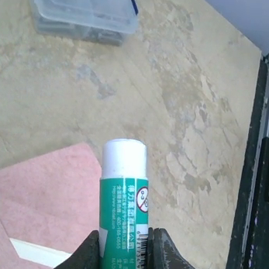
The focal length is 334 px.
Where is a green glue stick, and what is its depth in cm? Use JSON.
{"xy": [124, 200], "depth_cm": 12.1}
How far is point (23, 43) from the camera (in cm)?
39.7
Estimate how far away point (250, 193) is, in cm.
52.6
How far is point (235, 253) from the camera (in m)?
0.462
